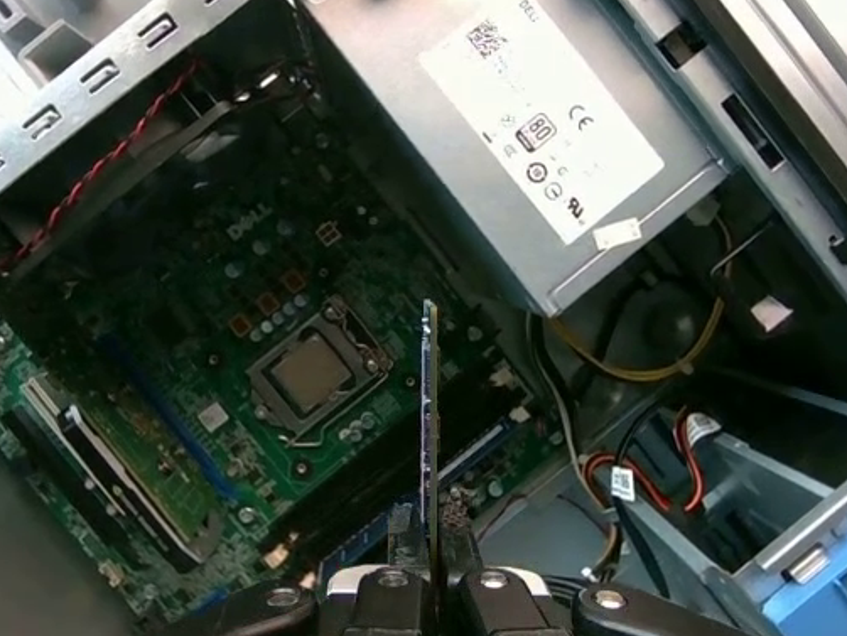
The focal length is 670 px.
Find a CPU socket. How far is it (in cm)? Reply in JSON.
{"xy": [331, 361], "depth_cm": 35.3}
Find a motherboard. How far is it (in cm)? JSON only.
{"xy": [205, 395], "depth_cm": 35.7}
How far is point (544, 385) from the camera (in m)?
0.36
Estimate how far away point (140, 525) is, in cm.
28.7
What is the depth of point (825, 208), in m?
0.21
